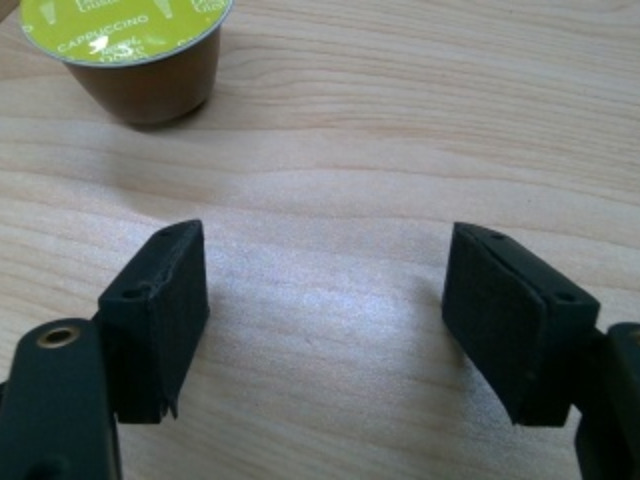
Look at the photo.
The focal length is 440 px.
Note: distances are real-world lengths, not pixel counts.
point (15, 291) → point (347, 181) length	9.3 centimetres
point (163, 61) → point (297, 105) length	5.0 centimetres
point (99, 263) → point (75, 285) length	0.8 centimetres
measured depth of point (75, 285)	10.6 centimetres
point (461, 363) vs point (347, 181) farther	Point (347, 181)
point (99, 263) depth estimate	11.0 centimetres
